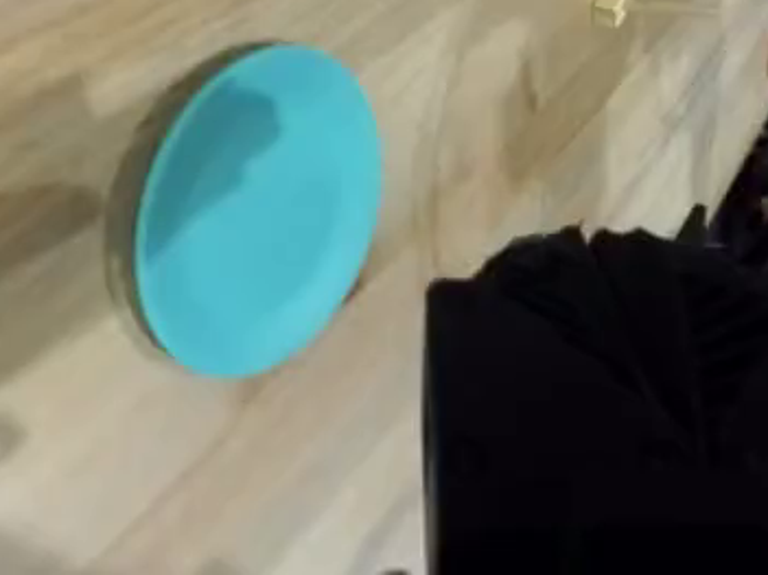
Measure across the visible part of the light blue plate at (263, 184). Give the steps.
True size ≈ 11.2 cm
Edges: (198, 370), (318, 50)
Size in pixels = √((318 − 198)² + (370 − 50)²) = 342 px
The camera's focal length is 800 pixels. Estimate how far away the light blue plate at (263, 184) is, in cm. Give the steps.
Depth = focal length × true size / size in pixels = 800 × 11.2 / 342 = 26.2 cm
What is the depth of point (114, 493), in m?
0.250
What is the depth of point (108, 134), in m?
0.218
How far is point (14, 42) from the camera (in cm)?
18.9
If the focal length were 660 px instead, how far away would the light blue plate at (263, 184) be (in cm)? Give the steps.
Depth = focal length × true size / size in pixels = 660 × 11.2 / 342 = 21.6 cm
